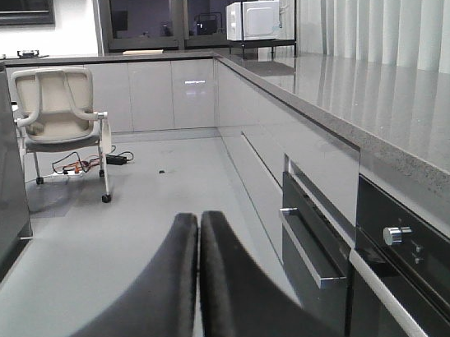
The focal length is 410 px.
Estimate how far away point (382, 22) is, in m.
2.033
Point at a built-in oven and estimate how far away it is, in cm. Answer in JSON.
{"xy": [410, 304], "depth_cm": 66.9}
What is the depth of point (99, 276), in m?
1.758
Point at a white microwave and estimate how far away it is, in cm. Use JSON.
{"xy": [261, 18], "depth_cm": 271.7}
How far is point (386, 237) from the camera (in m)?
0.734
